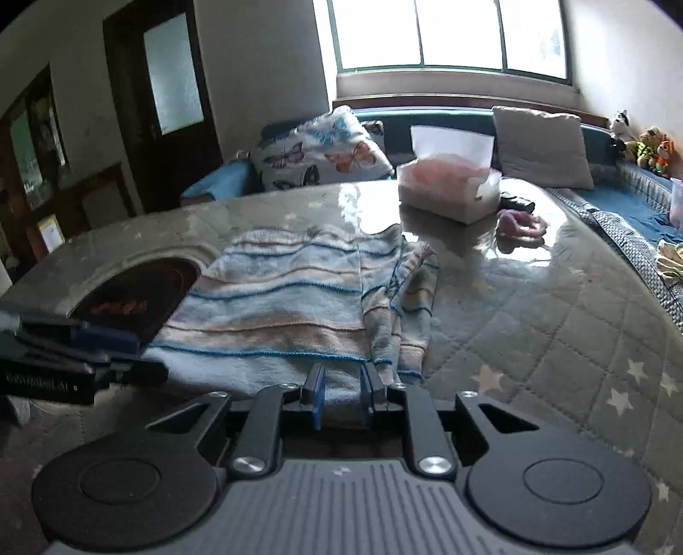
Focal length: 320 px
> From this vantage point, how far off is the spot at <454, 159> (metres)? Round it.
approx. 0.37 m
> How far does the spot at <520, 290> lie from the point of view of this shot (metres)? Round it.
approx. 0.25 m
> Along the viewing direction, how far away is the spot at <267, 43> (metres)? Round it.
approx. 1.46 m
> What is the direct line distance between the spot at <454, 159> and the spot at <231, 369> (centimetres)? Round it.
approx. 36 cm
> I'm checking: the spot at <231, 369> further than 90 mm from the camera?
yes
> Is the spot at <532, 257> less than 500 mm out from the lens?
yes
